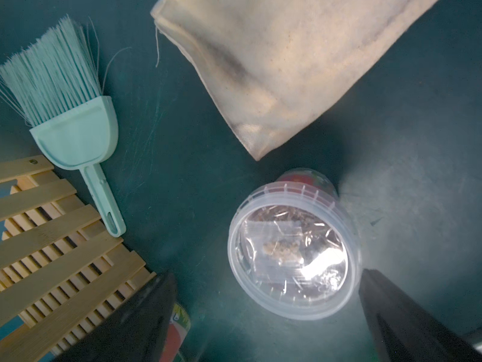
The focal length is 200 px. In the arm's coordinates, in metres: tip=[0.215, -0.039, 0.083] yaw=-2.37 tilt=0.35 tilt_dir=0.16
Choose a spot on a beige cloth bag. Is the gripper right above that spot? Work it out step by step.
Beige cloth bag: pixel (288, 77)
Spot straight below the gripper: (276, 256)
Gap right in the picture ≈ -0.006 m (as if seen from straight overhead; perspective puts the point's pixel right of the landing spot)
Gap up in the picture ≈ 0.093 m
Picture right, in the arm's axes = (cos(yaw), sin(yaw)) = (cos(-2.37), sin(-2.37)) = (-0.717, -0.697)
Picture up, in the arm's axes = (-sin(yaw), cos(yaw)) = (0.697, -0.717)
Move = gap right × picture right + gap up × picture up = -0.006 × (-0.717, -0.697) + 0.093 × (0.697, -0.717) = (0.069, -0.062) m
Goal = tip + move = (0.215, -0.039) + (0.069, -0.062) = (0.284, -0.101) m
Length of the move = √(0.069² + (-0.062)²) = 0.093 m
Lined up (within 0.02 m)? 0.093 ≥ 0.02, so no
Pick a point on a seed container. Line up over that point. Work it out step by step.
Seed container: pixel (291, 250)
Spot straight below the gripper: (276, 256)
Gap right in the picture ≈ 0.008 m
Gap up in the picture ≈ 0.006 m
Picture right, in the arm's axes = (cos(yaw), sin(yaw)) = (cos(-2.37), sin(-2.37)) = (-0.717, -0.697)
Picture up, in the arm's axes = (-sin(yaw), cos(yaw)) = (0.697, -0.717)
Move = gap right × picture right + gap up × picture up = 0.008 × (-0.717, -0.697) + 0.006 × (0.697, -0.717) = (-0.002, -0.010) m
Goal = tip + move = (0.215, -0.039) + (-0.002, -0.010) = (0.213, -0.049) m
Length of the move = √((-0.002)² + (-0.010)²) = 0.010 m
Lined up already (within 0.02 m)? 0.010 < 0.02, so yes
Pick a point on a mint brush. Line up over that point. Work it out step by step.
Mint brush: pixel (72, 125)
Spot straight below the gripper: (276, 256)
Gap right in the picture ≈ -0.232 m
Gap up in the picture ≈ 0.058 m
Picture right, in the arm's axes = (cos(yaw), sin(yaw)) = (cos(-2.37), sin(-2.37)) = (-0.717, -0.697)
Picture up, in the arm's axes = (-sin(yaw), cos(yaw)) = (0.697, -0.717)
Move = gap right × picture right + gap up × picture up = -0.232 × (-0.717, -0.697) + 0.058 × (0.697, -0.717) = (0.207, 0.120) m
Goal = tip + move = (0.215, -0.039) + (0.207, 0.120) = (0.422, 0.081) m
Length of the move = √(0.207² + 0.120²) = 0.239 m
Lined up already (within 0.02 m)? 0.239 ≥ 0.02, so no
